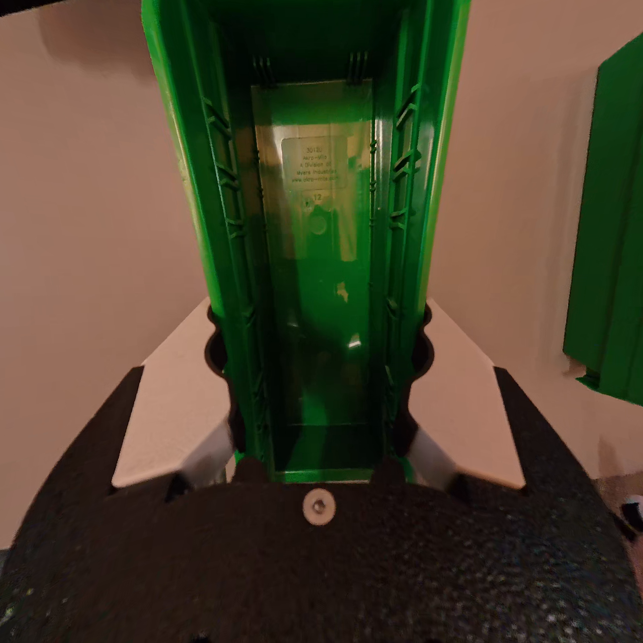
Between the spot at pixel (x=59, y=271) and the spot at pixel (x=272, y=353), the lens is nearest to the spot at pixel (x=272, y=353).
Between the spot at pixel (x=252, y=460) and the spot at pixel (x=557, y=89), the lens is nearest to the spot at pixel (x=252, y=460).
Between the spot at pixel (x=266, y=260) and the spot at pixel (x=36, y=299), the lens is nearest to the spot at pixel (x=266, y=260).
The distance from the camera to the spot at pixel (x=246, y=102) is 15.4cm.
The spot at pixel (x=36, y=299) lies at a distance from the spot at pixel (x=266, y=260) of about 30.2cm.
